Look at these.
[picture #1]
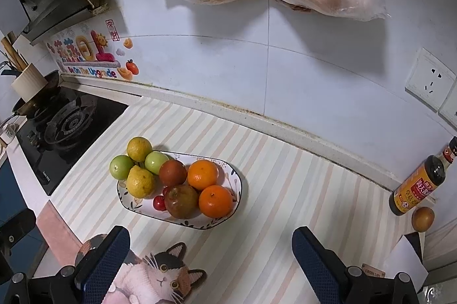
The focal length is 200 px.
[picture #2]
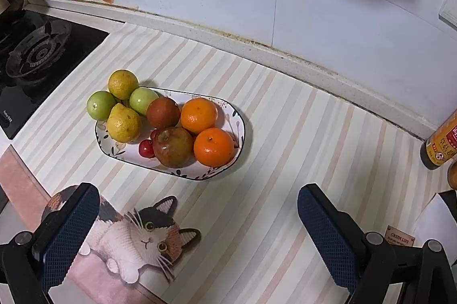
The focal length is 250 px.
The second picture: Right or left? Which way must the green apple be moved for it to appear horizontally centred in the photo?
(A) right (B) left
(A) right
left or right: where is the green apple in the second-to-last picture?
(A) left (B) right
(A) left
